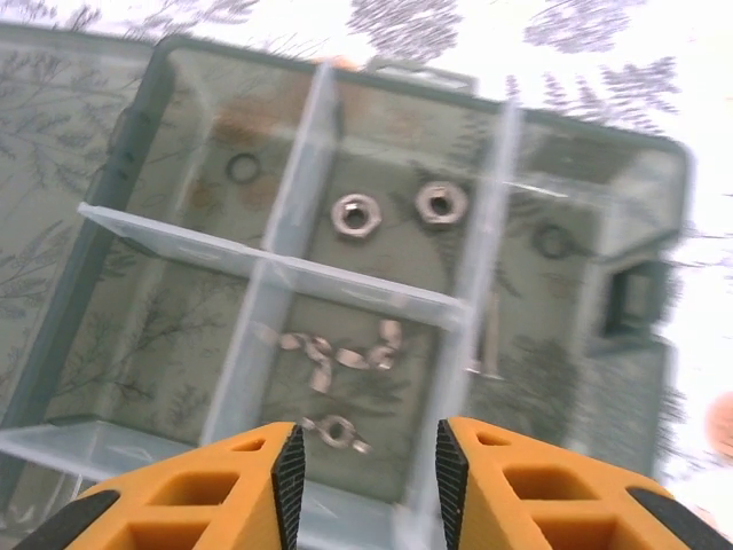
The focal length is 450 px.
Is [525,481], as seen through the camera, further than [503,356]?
No

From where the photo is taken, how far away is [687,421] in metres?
0.18

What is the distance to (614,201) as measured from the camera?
19.6 cm

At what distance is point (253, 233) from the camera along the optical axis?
20.0cm

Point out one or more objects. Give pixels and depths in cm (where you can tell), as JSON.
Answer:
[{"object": "thin ring", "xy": [242, 169]}, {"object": "nuts", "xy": [355, 214], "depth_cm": 19.8}, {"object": "box", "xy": [127, 172], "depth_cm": 16.6}]

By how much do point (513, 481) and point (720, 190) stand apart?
20.3 centimetres

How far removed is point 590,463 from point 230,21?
24.6cm

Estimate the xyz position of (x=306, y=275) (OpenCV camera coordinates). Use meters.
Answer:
(-0.018, 0.000, 0.150)

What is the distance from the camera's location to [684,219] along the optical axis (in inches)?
5.87

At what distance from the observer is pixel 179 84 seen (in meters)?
0.18

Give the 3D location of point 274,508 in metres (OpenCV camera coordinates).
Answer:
(-0.014, 0.037, 0.071)

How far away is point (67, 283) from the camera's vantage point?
152 mm

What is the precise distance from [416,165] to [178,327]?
4.97 inches

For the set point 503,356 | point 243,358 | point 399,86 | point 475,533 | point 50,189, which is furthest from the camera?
point 50,189

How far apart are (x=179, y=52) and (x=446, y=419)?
16.6 cm

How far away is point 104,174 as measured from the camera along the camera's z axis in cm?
15.9

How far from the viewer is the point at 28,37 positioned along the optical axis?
0.730 feet
